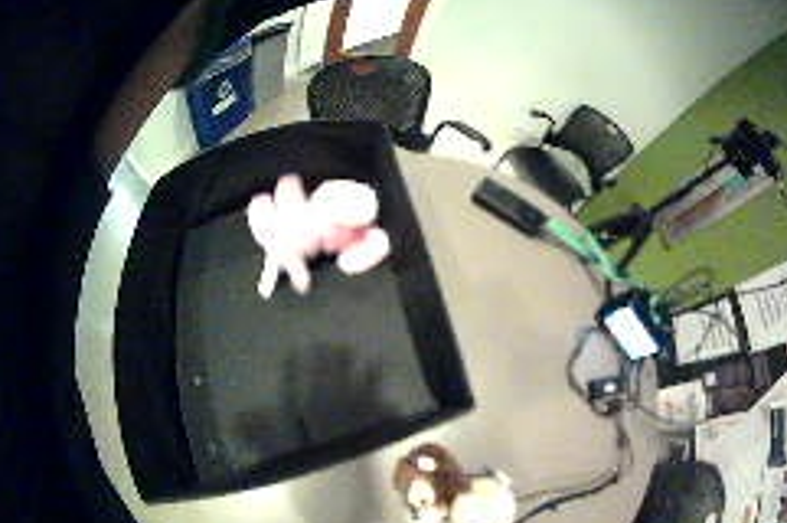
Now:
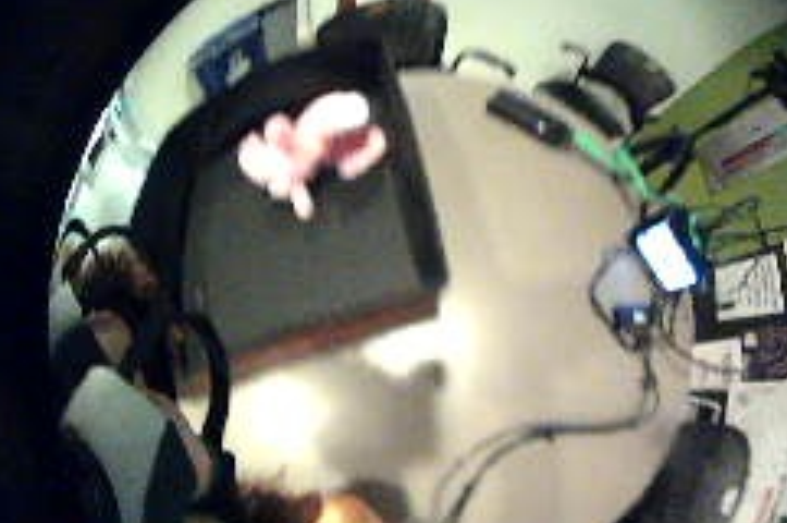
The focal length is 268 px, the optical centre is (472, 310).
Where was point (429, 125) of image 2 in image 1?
[420, 214]
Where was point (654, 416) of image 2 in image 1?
[631, 469]
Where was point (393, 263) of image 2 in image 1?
[397, 360]
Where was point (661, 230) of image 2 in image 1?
[625, 311]
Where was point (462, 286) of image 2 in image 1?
hidden
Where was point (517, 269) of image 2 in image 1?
[505, 359]
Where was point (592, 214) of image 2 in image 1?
[566, 297]
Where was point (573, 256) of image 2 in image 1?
[551, 340]
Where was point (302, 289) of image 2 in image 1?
[310, 383]
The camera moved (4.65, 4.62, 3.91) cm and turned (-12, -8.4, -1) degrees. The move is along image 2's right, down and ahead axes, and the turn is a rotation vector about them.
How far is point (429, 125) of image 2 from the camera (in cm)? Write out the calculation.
Match in image 1: (420, 214)
Lens distortion: too large to triangulate
Estimated depth ≈ 37.2 cm
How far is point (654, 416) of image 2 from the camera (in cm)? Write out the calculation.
Match in image 1: (631, 469)
Lens distortion: too large to triangulate
Estimated depth ≈ 38.7 cm
